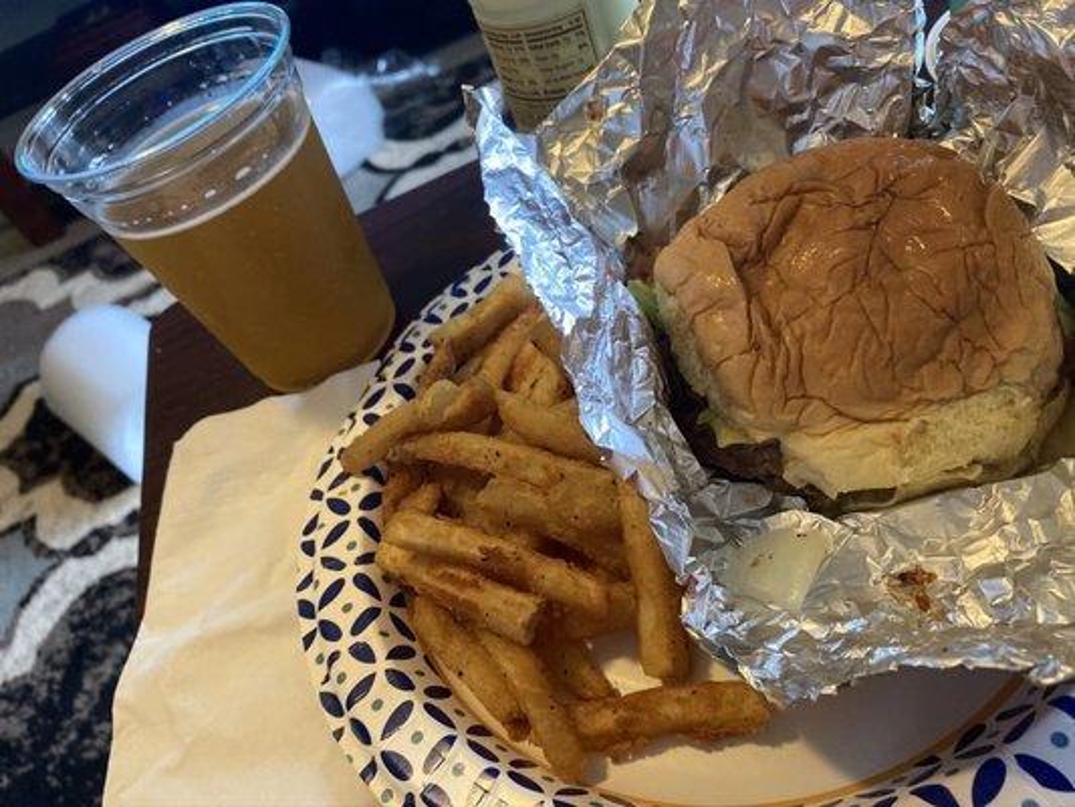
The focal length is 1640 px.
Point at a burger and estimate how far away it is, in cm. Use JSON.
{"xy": [862, 327], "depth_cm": 43.9}
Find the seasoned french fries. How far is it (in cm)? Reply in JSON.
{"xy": [531, 547], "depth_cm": 49.1}
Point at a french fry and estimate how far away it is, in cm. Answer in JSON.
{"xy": [499, 559], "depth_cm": 48.4}
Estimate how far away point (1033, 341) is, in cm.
43.9
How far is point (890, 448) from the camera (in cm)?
43.8
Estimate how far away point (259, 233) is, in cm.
55.1
